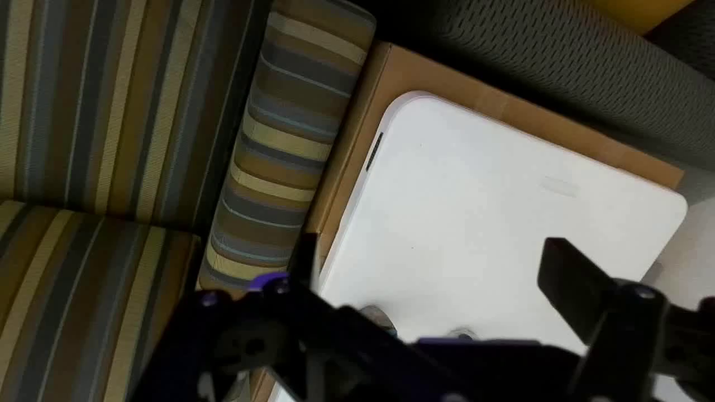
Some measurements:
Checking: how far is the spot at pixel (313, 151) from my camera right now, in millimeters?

572mm

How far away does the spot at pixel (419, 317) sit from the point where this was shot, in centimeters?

67.2cm

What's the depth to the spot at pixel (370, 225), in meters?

0.579m

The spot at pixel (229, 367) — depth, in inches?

4.3in

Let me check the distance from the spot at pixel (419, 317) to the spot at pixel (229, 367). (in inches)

23.5in

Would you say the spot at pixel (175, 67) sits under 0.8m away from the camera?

Yep

